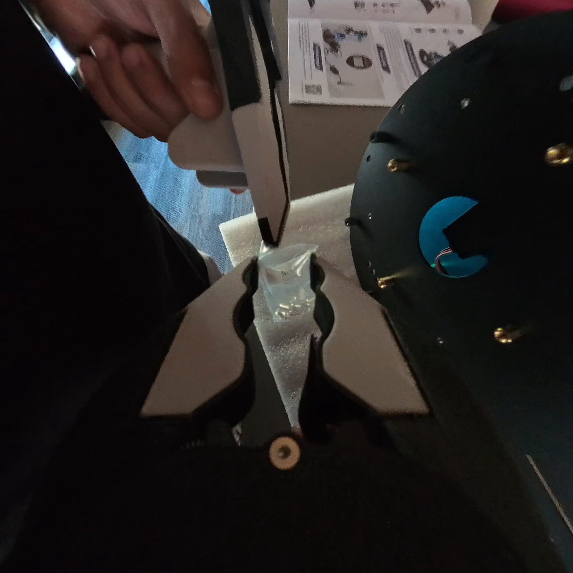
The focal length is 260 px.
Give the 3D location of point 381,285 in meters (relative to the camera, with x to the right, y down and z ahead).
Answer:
(0.063, -0.001, 0.173)

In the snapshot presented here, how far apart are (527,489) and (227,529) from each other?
14.4 centimetres

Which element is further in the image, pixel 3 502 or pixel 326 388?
pixel 3 502

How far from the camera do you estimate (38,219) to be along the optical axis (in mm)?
121

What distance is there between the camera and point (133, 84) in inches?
5.71

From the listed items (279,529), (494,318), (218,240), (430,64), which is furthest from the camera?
(218,240)

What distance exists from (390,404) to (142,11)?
199 mm

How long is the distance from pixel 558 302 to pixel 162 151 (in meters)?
2.170

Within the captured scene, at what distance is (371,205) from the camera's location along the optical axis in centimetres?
17.5

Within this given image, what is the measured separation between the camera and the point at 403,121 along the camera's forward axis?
141 mm

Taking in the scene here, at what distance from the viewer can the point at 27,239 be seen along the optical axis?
0.379 feet

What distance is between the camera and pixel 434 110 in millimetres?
125

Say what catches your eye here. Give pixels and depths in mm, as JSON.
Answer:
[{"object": "black round plate", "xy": [483, 344], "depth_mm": 129}, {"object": "white foam sheet", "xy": [313, 215], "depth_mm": 231}]

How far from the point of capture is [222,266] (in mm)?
1438

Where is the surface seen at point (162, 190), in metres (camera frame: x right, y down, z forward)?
(-0.779, -0.610, 1.659)

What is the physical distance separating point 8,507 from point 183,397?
12.3 centimetres

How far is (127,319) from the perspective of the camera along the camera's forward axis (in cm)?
16.9
